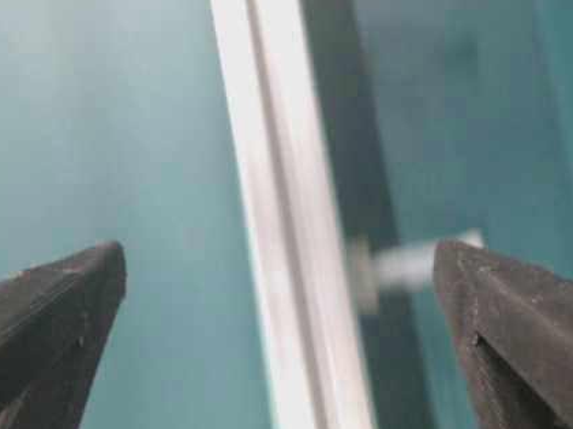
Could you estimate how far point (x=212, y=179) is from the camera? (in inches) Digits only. 14.1
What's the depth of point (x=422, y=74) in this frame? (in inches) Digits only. 14.0
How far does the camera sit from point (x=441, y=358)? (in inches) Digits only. 13.2
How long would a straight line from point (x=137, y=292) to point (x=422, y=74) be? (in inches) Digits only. 5.6
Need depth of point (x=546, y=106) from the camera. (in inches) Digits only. 13.6
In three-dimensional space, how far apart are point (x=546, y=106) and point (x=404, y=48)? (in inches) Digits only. 2.4
